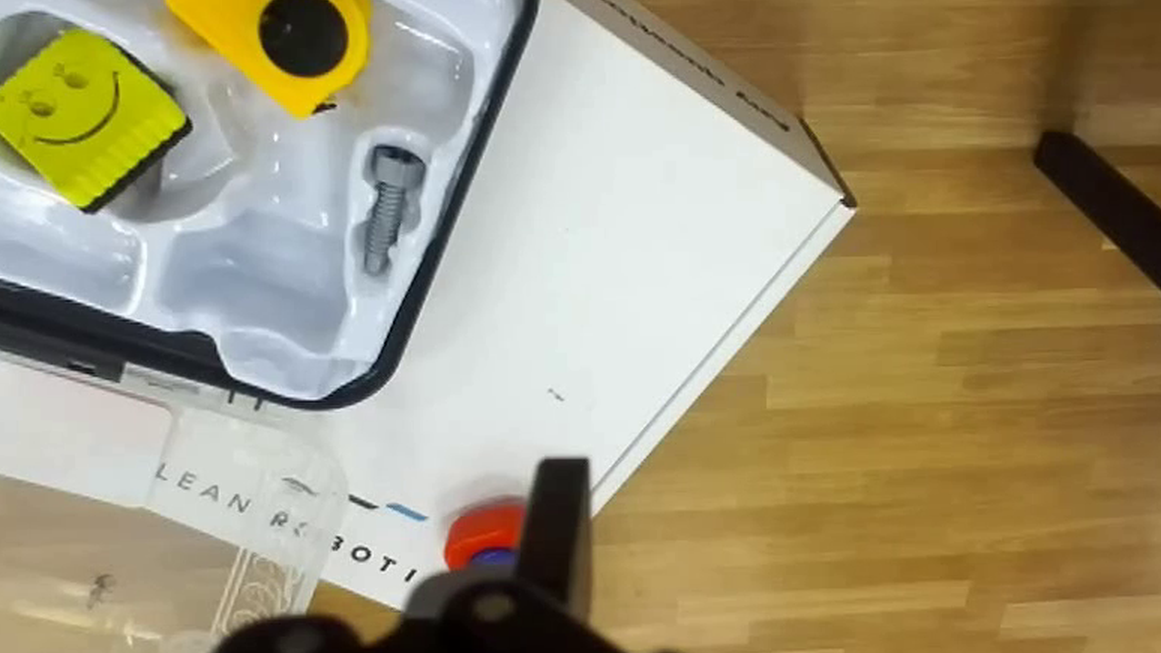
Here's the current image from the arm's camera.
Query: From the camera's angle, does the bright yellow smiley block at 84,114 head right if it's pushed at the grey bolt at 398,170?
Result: Yes.
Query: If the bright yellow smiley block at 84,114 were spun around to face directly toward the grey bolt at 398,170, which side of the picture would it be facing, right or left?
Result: Right.
